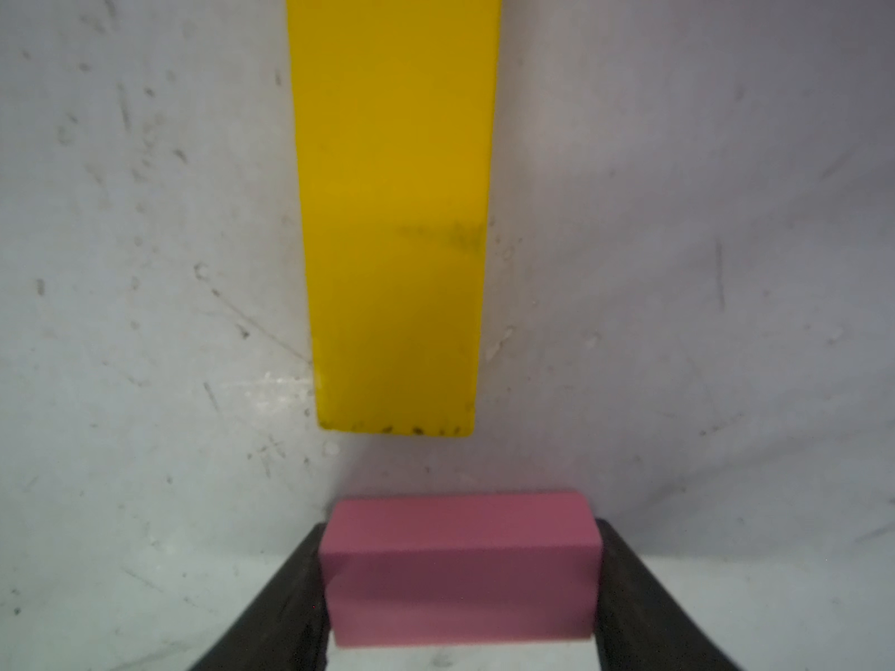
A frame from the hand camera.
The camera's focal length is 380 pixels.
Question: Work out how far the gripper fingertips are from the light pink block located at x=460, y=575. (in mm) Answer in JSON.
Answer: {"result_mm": 14}

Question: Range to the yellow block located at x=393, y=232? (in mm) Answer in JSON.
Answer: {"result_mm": 61}

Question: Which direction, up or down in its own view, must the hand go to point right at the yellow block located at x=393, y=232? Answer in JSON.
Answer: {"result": "up"}

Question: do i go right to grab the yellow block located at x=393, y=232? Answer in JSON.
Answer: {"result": false}

